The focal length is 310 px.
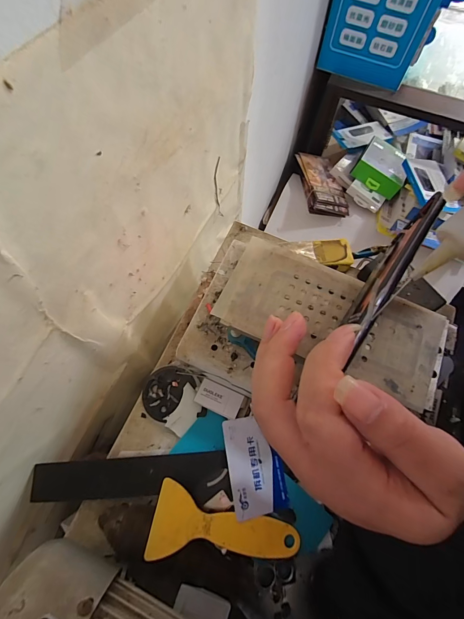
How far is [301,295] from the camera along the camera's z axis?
0.246 meters

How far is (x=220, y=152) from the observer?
436 mm

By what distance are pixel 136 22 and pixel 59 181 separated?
12.6 centimetres

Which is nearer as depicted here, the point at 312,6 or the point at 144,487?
the point at 144,487

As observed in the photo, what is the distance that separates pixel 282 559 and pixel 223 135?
49.0cm

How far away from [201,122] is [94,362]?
0.984ft

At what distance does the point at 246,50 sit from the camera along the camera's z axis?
381 mm

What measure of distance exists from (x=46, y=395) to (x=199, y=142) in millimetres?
321

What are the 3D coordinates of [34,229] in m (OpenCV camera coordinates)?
(-0.133, -0.054, 0.210)

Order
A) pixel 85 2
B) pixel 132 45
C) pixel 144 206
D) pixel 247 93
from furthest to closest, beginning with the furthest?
pixel 247 93
pixel 144 206
pixel 132 45
pixel 85 2

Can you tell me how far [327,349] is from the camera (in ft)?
0.466

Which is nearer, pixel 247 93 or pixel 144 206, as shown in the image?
pixel 144 206

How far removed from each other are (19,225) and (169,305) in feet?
0.988

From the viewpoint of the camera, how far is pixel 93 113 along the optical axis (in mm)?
214

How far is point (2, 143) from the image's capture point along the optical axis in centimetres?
16.8

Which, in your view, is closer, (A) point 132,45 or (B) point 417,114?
(A) point 132,45

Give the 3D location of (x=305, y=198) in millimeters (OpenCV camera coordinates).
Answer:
(224, -340, 930)

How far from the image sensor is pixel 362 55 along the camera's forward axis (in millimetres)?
744

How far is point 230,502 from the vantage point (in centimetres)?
29.5

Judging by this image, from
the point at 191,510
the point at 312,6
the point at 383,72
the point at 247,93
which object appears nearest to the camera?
the point at 191,510

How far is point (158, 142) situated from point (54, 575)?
34.2cm

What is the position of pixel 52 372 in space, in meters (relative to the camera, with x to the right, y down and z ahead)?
(-0.165, 0.058, 0.290)

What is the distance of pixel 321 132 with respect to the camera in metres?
0.915
